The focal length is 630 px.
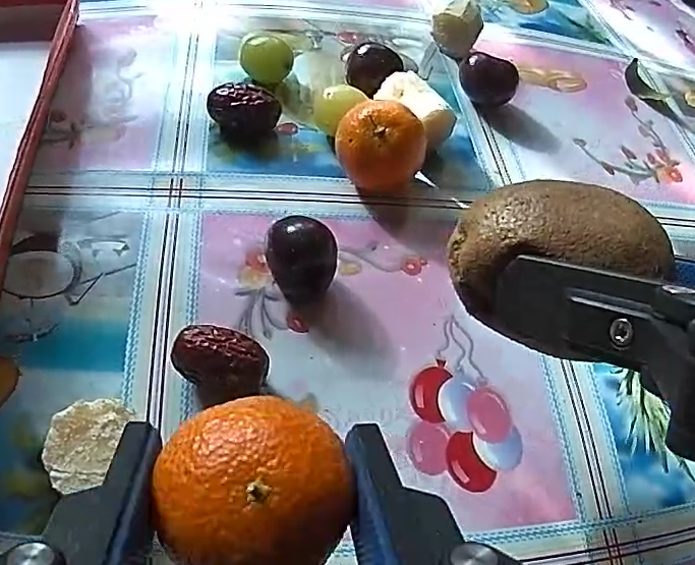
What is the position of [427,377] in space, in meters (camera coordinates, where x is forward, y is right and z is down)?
(0.209, 0.027, 0.032)

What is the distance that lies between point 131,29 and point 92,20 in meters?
0.026

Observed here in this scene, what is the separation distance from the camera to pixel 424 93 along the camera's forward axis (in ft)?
0.868

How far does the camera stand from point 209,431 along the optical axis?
0.104 meters

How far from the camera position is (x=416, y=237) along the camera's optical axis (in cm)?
24.7

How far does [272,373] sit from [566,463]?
0.104 meters

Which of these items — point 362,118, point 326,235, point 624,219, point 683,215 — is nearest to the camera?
point 624,219

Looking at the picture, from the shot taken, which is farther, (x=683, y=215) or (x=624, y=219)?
(x=683, y=215)

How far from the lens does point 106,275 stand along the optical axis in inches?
8.30

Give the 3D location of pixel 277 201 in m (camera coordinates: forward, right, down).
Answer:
(0.247, -0.028, -0.032)

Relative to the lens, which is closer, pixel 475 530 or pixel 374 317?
pixel 475 530

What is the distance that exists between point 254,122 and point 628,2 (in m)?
0.380

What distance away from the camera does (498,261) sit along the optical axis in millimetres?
151

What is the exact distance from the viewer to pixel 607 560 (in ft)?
0.582

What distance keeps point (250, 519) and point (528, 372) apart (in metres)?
0.147

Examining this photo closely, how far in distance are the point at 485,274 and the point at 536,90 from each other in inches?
8.60

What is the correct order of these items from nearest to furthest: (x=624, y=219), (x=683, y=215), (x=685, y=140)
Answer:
1. (x=624, y=219)
2. (x=683, y=215)
3. (x=685, y=140)

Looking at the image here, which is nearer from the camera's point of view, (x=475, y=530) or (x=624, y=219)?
(x=624, y=219)

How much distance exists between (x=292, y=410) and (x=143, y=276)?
122mm

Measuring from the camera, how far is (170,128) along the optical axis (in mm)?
262

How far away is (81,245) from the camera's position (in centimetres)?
21.6

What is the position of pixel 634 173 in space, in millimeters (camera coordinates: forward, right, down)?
(303, 153, -56)

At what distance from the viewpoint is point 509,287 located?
0.485 ft
